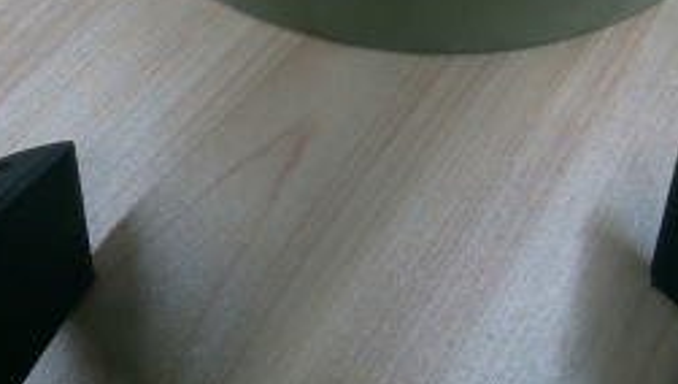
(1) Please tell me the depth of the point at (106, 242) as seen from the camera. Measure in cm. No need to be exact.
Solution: around 10 centimetres
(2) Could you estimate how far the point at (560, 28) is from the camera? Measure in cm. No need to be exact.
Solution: around 11 centimetres
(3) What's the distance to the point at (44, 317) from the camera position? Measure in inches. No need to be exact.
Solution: around 3 inches
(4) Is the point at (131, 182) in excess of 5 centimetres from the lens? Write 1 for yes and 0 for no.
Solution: 1
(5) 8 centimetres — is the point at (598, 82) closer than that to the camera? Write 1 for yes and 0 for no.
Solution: 0
